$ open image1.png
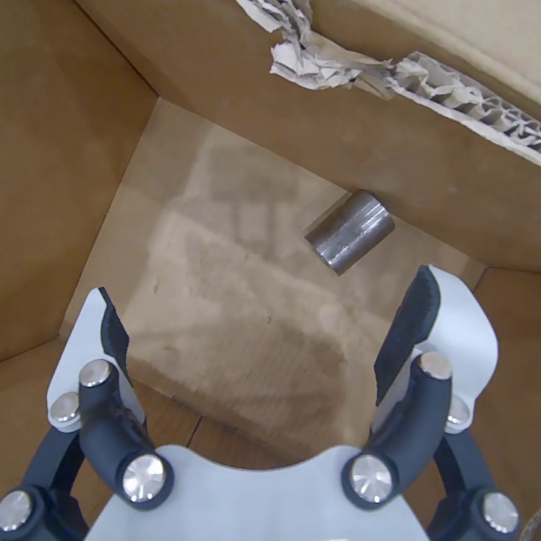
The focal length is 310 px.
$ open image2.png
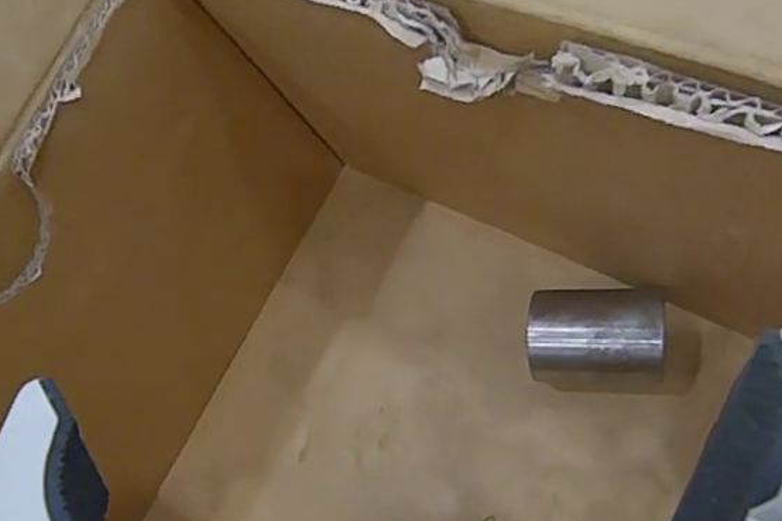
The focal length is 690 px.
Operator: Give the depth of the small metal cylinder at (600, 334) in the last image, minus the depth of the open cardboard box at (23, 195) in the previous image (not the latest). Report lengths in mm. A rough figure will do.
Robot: 97mm
